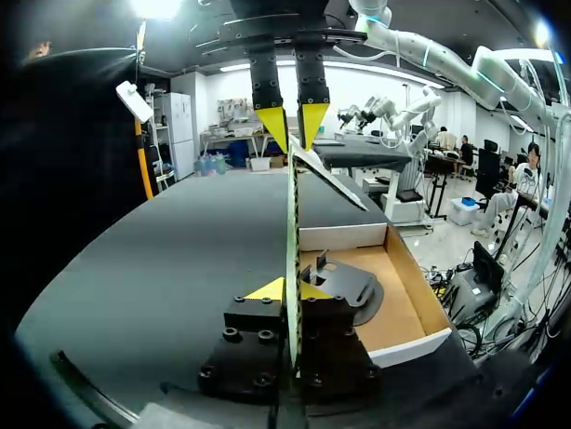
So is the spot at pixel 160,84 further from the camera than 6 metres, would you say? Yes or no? no
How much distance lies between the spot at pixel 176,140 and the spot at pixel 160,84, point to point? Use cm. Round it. about 183 centimetres
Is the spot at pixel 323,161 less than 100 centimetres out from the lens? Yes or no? no
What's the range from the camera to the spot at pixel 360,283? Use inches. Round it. about 8 inches
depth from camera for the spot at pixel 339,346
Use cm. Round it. about 6 centimetres
